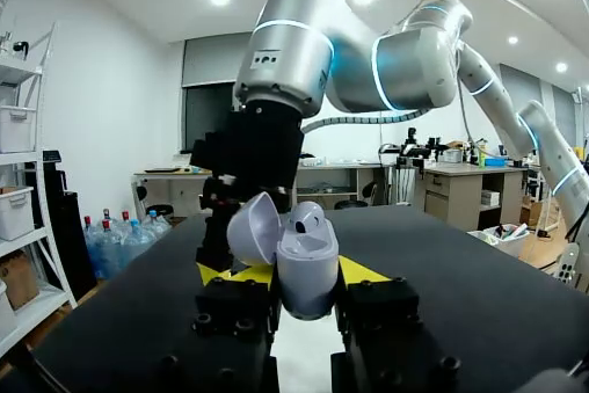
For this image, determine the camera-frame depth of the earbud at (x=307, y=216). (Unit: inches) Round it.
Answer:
The earbud at (x=307, y=216) sits about 4 in away.
